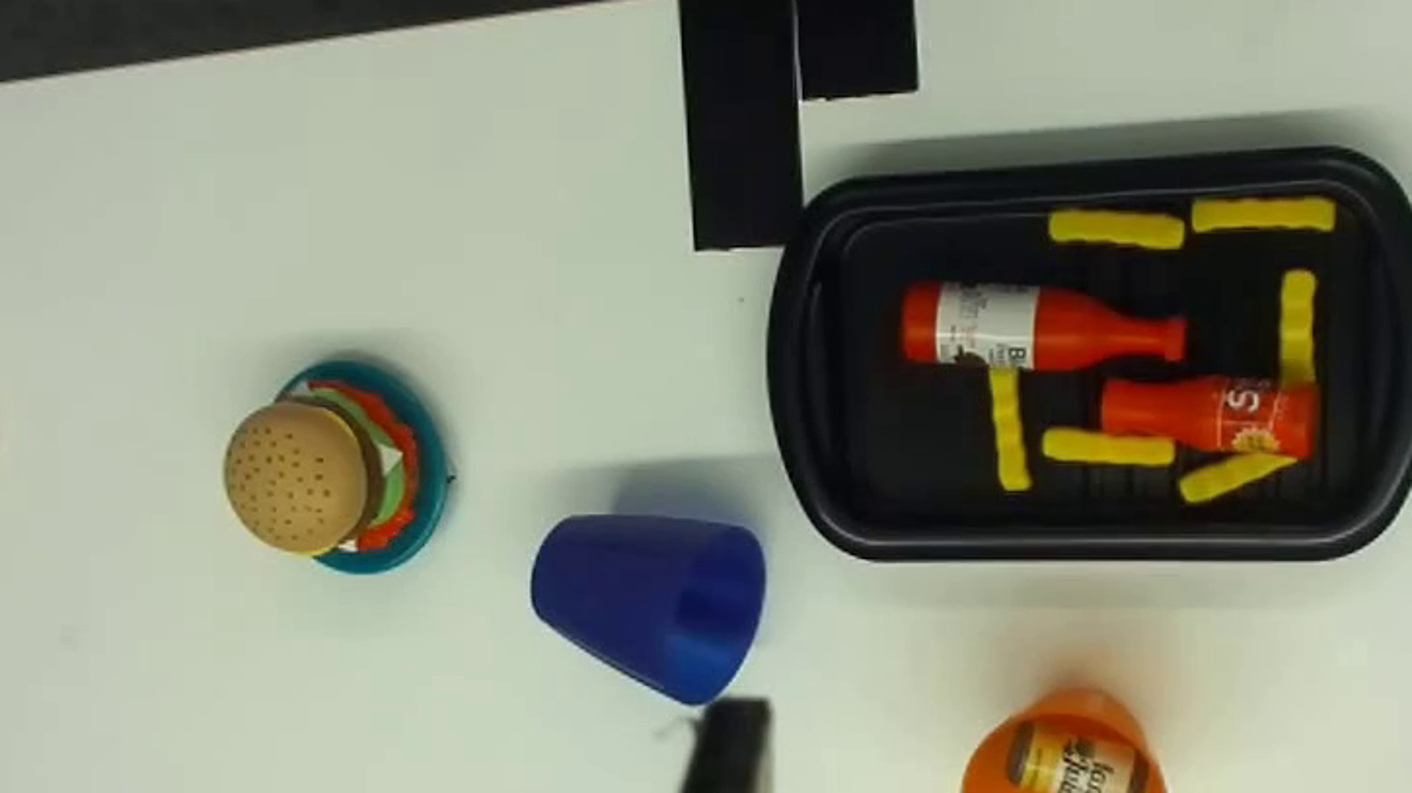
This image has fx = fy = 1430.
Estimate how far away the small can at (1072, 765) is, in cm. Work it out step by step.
True size ≈ 5.3 cm
Opposite edges: (1010, 751), (1144, 783)
Size in the image = √((1144 - 1010)² + (783 - 751)²) = 138 px
Distance = focal length × true size / size in the image = 1430 × 5.3 / 138 = 54.9 cm
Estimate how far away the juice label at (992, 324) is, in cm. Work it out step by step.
True size ≈ 4.0 cm
Opposite edges: (934, 319), (1035, 329)
Size in the image = √((1035 - 934)² + (329 - 319)²) = 101 px
Distance = focal length × true size / size in the image = 1430 × 4.0 / 101 = 56.6 cm
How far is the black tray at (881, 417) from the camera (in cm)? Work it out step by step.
True size ≈ 15.2 cm
Opposite edges: (1104, 164), (1104, 558)
Size in the image = 558 - 164 = 394 px
Distance = focal length × true size / size in the image = 1430 × 15.2 / 394 = 55.2 cm
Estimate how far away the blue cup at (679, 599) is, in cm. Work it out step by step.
True size ≈ 9.9 cm
Opposite edges: (549, 534), (753, 636)
Size in the image = √((753 - 549)² + (636 - 534)²) = 228 px
Distance = focal length × true size / size in the image = 1430 × 9.9 / 228 = 62.1 cm
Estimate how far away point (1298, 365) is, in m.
0.55
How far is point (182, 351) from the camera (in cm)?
68.3
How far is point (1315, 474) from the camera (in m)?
0.56
